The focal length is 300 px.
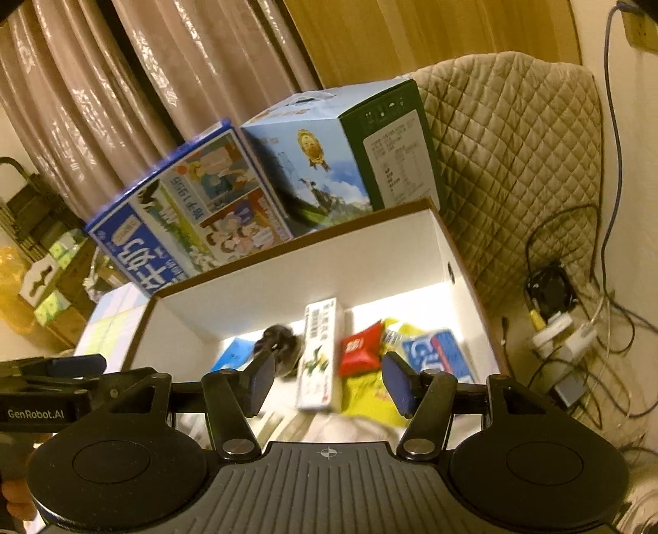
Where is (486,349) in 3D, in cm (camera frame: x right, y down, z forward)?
(10.2, 4.1, 17.9)

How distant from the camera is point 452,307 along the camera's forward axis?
0.310 m

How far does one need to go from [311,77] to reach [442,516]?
128.7 centimetres

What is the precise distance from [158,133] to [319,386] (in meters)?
1.436

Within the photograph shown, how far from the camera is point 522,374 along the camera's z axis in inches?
20.12

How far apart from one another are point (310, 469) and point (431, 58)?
52.8 centimetres

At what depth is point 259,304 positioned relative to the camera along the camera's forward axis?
1.171 ft

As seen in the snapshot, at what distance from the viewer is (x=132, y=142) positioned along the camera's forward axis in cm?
121.6

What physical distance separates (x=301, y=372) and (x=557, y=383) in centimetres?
46.1

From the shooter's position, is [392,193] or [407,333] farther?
[392,193]

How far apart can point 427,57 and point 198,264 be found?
49.9cm

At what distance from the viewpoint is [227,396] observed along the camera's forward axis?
3.15 inches

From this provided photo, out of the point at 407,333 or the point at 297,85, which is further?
the point at 297,85

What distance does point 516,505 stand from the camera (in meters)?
0.036

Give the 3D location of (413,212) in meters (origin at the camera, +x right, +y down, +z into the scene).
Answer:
(0.078, -0.066, 0.268)

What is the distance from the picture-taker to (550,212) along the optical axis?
1.521 feet

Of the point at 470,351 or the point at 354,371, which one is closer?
the point at 470,351

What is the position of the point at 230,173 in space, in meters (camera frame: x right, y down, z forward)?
(-0.138, -0.160, 0.406)

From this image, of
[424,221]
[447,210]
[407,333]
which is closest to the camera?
[424,221]

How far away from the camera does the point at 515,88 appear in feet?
1.125

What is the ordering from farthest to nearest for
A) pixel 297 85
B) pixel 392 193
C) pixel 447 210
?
pixel 297 85, pixel 447 210, pixel 392 193

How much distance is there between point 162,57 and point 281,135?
1186mm

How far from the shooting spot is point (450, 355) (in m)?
0.235
